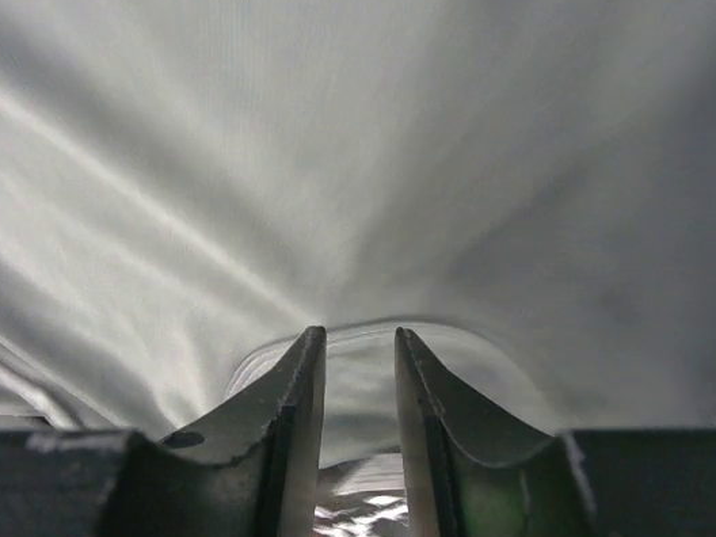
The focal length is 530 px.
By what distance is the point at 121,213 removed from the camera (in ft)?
0.608

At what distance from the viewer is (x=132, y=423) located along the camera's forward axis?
30.0 centimetres

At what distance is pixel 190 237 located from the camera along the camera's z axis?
0.594ft

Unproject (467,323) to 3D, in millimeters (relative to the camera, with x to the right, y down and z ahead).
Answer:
(33, 17, 162)

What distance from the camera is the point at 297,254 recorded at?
0.168m

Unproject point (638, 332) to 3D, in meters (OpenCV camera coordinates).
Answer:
(0.076, 0.018, 0.143)

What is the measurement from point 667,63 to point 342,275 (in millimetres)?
102

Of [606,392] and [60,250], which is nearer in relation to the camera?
[606,392]

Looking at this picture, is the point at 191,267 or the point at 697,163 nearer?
the point at 697,163

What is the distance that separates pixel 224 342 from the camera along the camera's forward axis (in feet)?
0.703

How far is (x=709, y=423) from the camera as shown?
155 millimetres

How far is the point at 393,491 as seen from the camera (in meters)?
0.244

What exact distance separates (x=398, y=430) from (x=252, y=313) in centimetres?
7.3

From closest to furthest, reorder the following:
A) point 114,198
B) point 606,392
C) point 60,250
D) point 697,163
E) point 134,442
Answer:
point 134,442 → point 697,163 → point 606,392 → point 114,198 → point 60,250

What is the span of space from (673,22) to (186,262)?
0.518ft

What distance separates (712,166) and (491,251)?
0.054 m

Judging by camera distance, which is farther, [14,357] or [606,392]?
[14,357]

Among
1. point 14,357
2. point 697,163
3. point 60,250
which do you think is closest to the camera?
point 697,163

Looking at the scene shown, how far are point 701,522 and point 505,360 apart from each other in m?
0.140

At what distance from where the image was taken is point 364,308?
173 millimetres

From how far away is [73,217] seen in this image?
19.6 cm

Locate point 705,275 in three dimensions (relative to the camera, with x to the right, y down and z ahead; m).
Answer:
(0.084, 0.002, 0.126)

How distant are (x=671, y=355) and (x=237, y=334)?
0.484 feet
